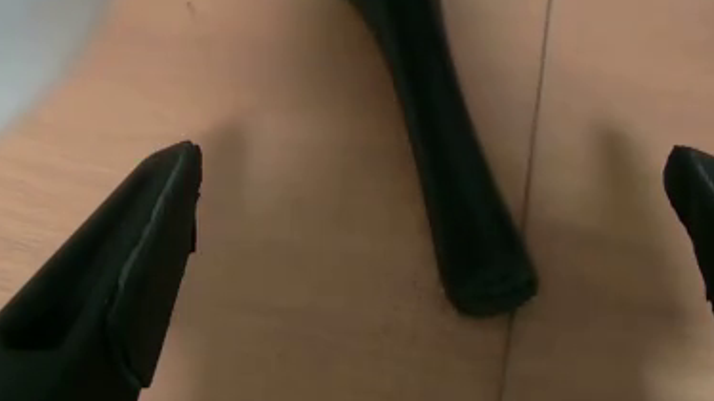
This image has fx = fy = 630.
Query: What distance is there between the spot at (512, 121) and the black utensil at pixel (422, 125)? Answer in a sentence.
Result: The distance is about 36 mm.
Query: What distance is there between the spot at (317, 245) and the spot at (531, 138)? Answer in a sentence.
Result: The distance is about 74 mm.
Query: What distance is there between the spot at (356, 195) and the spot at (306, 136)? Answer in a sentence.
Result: The distance is about 25 mm.
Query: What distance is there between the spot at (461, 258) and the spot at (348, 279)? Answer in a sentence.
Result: The distance is about 33 mm.
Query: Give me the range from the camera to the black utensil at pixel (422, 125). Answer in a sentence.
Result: It's roughly 177 mm from the lens.
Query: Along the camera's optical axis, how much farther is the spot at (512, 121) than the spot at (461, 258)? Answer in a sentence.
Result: It's 32 mm farther away.
